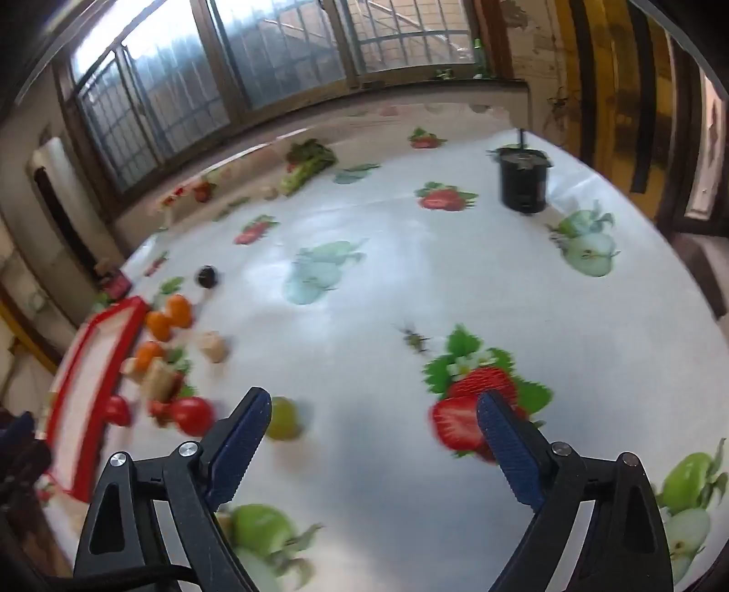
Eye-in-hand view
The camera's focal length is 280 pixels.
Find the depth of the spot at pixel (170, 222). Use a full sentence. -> The distance from the camera to the spot at pixel (170, 222) is 55.7 centimeters.
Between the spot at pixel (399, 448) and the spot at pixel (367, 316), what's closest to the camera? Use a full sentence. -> Between the spot at pixel (399, 448) and the spot at pixel (367, 316), the one that comes first in depth is the spot at pixel (399, 448).
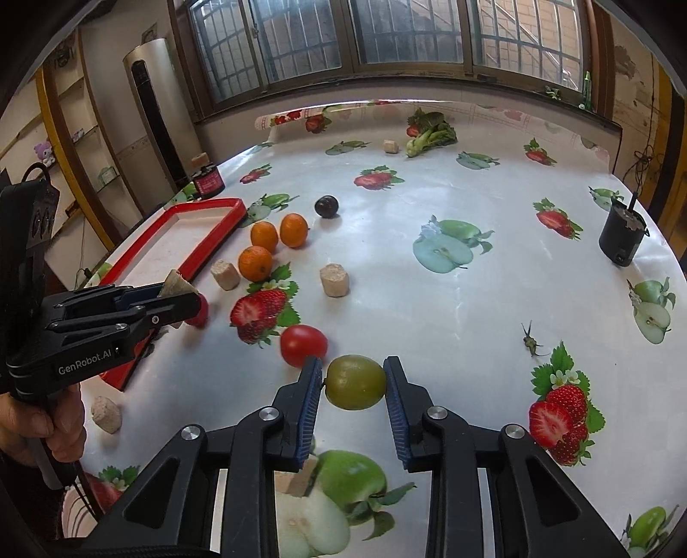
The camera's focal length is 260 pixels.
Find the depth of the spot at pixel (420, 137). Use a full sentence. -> The distance from the camera to the spot at pixel (420, 137) is 40.6 centimeters.
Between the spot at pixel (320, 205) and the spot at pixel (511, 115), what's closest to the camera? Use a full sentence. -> Between the spot at pixel (320, 205) and the spot at pixel (511, 115), the one that comes first in depth is the spot at pixel (320, 205).
